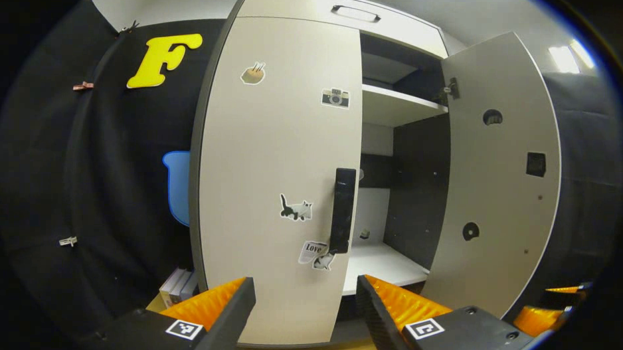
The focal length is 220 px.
Is it the spot at pixel (283, 184) or the spot at pixel (421, 208) that's farther from the camera? -> spot at pixel (421, 208)
Camera distance of the spot at pixel (256, 147), in meters? Digits only. -> 0.29
Looking at this photo, what's the depth of the spot at pixel (345, 121), in meters? Digits only. -> 0.32
Which of the spot at pixel (176, 271) and the spot at pixel (182, 169) is the camera farther from? -> spot at pixel (182, 169)
Compute the depth of the spot at pixel (415, 206) in camera coordinates. Report lengths in meters. Digits only. -> 0.51
Give me the direct distance from the spot at pixel (415, 206) to the spot at pixel (345, 121). Report lengths in meters. Digits only. -> 0.35
